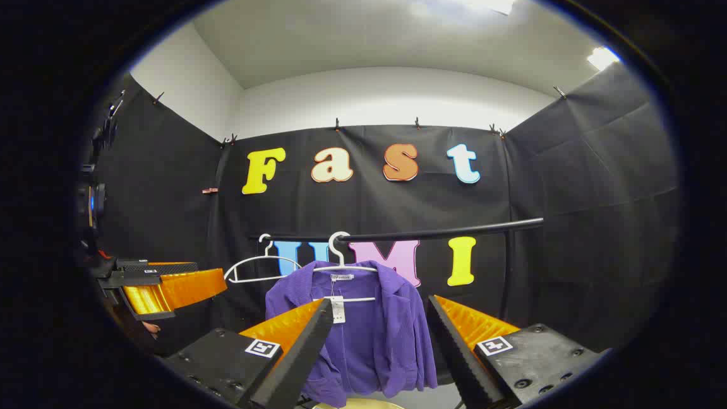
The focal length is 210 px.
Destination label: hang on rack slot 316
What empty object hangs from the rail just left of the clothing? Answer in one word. Hanger
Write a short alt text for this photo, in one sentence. A gripper faces a garment on a hanger in front of a dark backdrop decorated with colourful letters.
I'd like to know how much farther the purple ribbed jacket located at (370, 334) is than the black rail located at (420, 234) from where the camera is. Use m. 0.08 m
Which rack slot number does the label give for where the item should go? Rack slot 316
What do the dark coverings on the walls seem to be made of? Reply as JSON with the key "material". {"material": "fabric"}
